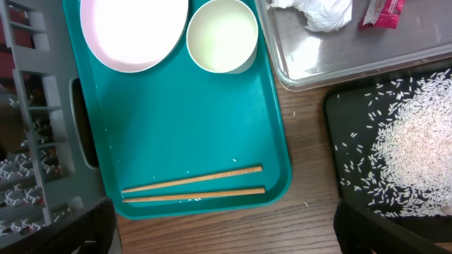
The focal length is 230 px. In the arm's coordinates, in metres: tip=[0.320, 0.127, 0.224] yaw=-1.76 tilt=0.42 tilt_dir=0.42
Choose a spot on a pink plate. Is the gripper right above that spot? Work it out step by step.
Pink plate: at (132, 28)
Spot straight below the gripper: (265, 137)
Gap right in the picture ≈ -0.208 m
Gap up in the picture ≈ 0.162 m
Picture right, in the arm's axes = (cos(yaw), sin(yaw)) = (cos(-1.76), sin(-1.76)) = (-0.188, -0.982)
Picture up, in the arm's axes = (-sin(yaw), cos(yaw)) = (0.982, -0.188)
Move = gap right * picture right + gap up * picture up = -0.208 * (-0.188, -0.982) + 0.162 * (0.982, -0.188) = (0.198, 0.174) m
Goal = tip + move = (0.320, 0.127) + (0.198, 0.174) = (0.518, 0.301) m
Distance to move = sqrt(0.198^2 + 0.174^2) = 0.264 m
Lined up (within 0.02 m)? 0.264 >= 0.02, so no
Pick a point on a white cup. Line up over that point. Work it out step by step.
White cup: at (223, 30)
Spot straight below the gripper: (265, 137)
Gap right in the picture ≈ -0.041 m
Gap up in the picture ≈ 0.122 m
Picture right, in the arm's axes = (cos(yaw), sin(yaw)) = (cos(-1.76), sin(-1.76)) = (-0.188, -0.982)
Picture up, in the arm's axes = (-sin(yaw), cos(yaw)) = (0.982, -0.188)
Move = gap right * picture right + gap up * picture up = -0.041 * (-0.188, -0.982) + 0.122 * (0.982, -0.188) = (0.128, 0.017) m
Goal = tip + move = (0.320, 0.127) + (0.128, 0.017) = (0.448, 0.144) m
Distance to move = sqrt(0.128^2 + 0.017^2) = 0.129 m
Lined up before moving (within 0.02 m)? 0.129 >= 0.02, so no
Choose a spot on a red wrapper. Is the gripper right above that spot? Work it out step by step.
Red wrapper: at (382, 17)
Spot straight below the gripper: (265, 137)
Gap right in the picture ≈ 0.117 m
Gap up in the picture ≈ 0.133 m
Picture right, in the arm's axes = (cos(yaw), sin(yaw)) = (cos(-1.76), sin(-1.76)) = (-0.188, -0.982)
Picture up, in the arm's axes = (-sin(yaw), cos(yaw)) = (0.982, -0.188)
Move = gap right * picture right + gap up * picture up = 0.117 * (-0.188, -0.982) + 0.133 * (0.982, -0.188) = (0.109, -0.140) m
Goal = tip + move = (0.320, 0.127) + (0.109, -0.140) = (0.429, -0.013) m
Distance to move = sqrt(0.109^2 + (-0.140)^2) = 0.177 m
Lined up (within 0.02 m)? 0.177 >= 0.02, so no
